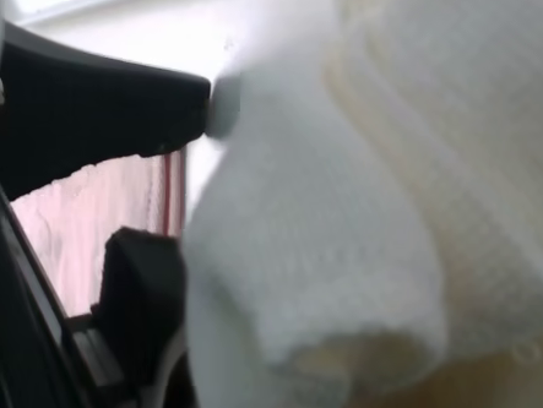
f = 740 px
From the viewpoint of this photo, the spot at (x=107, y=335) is 13.0 centimetres away.
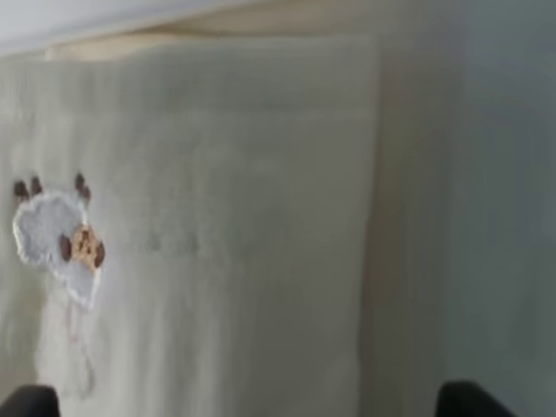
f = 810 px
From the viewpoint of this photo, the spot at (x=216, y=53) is 16.4 centimetres away.
